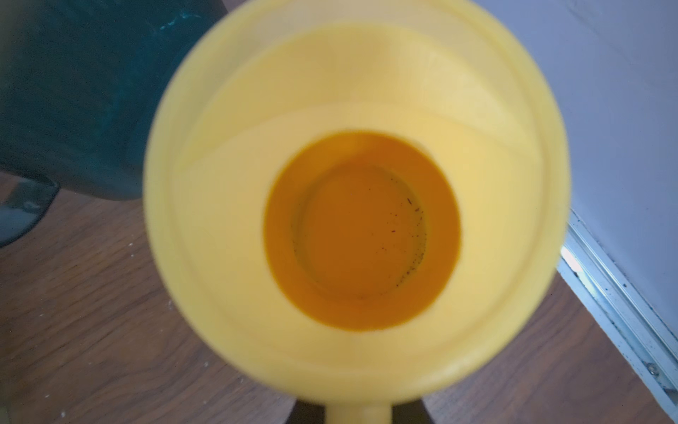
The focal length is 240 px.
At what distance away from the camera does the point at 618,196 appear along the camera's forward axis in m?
0.173

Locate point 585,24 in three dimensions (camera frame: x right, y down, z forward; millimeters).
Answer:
(139, -105, 140)

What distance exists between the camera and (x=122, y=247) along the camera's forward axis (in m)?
0.173

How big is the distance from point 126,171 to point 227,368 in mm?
129

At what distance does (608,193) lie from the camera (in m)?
0.177

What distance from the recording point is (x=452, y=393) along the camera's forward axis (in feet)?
0.479

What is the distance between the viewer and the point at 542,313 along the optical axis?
15.7cm

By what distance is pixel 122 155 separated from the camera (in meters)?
0.133

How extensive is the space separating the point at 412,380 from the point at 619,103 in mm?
205

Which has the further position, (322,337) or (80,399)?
(80,399)

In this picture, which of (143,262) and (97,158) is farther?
(143,262)

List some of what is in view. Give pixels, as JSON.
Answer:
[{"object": "metal rail", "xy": [624, 311]}, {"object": "yellow can", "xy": [356, 219]}, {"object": "teal can", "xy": [74, 91]}]

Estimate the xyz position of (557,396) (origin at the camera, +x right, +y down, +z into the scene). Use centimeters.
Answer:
(12.9, 10.6, 14.7)

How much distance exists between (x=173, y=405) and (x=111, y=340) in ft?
0.198

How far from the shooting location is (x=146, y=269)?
0.169 m

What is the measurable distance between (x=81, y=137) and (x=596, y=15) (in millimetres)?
279

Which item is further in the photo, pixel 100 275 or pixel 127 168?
pixel 100 275

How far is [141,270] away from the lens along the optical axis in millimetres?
169
